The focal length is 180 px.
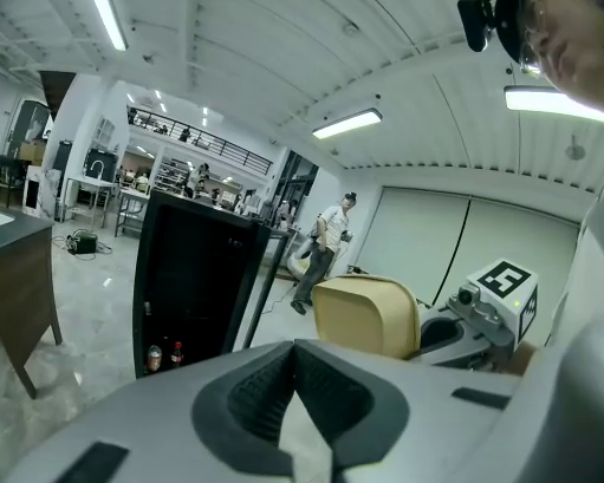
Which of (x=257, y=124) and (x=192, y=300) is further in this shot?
(x=257, y=124)

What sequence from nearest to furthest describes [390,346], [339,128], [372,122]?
[390,346] → [372,122] → [339,128]

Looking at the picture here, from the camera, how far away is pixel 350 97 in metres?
1.91

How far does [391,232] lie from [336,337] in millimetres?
3503

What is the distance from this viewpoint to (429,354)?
0.14 m

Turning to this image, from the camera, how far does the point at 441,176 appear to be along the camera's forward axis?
2563 mm

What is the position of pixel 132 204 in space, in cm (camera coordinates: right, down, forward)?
(-293.1, -68.5, 235.6)

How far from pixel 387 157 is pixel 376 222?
1292 mm

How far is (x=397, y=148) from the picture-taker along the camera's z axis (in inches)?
103.68

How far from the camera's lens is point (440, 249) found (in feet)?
8.30

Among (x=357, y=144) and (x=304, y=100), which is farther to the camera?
(x=357, y=144)

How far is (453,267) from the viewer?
2.32 meters

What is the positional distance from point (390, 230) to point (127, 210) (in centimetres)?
481.6

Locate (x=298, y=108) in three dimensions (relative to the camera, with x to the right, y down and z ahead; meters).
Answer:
(-0.033, -2.156, 2.522)

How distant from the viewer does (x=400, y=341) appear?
0.494 feet

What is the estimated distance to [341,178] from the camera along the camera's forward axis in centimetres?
435.8

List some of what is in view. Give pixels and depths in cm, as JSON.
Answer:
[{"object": "fridge", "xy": [192, 281], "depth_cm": 62.4}]

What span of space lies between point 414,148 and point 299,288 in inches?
112.36
